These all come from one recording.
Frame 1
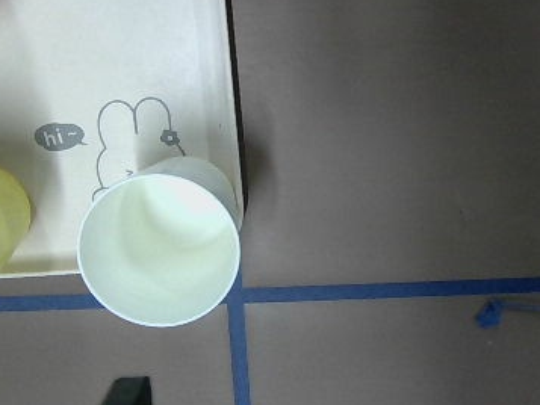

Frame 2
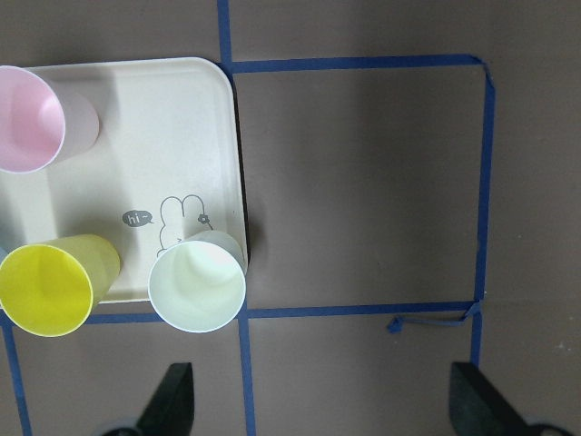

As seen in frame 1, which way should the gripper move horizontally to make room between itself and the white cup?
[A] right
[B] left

A

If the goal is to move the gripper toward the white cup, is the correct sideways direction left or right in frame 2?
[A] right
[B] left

B

